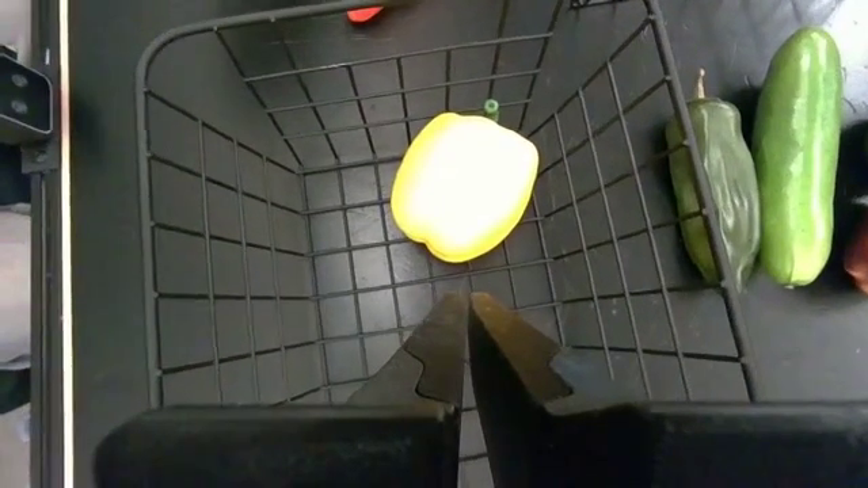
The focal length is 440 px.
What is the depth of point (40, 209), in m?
0.295
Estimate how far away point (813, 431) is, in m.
0.035
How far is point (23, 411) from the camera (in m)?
0.279
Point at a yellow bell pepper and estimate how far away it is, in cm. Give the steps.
Pixel: (463, 189)
Edges: (430, 251), (495, 122)
Size in pixels = √((495 - 430)² + (251 - 122)²) = 144 px
Physical size ≈ 7.5 cm
Depth = focal length × physical size / size in pixels = 440 × 7.5 / 144 = 22.9 cm
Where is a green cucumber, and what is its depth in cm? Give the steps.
Pixel: (796, 129)
Edges: (785, 285), (804, 28)
Size in pixels = √((804 - 785)² + (285 - 28)²) = 258 px
Physical size ≈ 16.1 cm
Depth = focal length × physical size / size in pixels = 440 × 16.1 / 258 = 27.5 cm
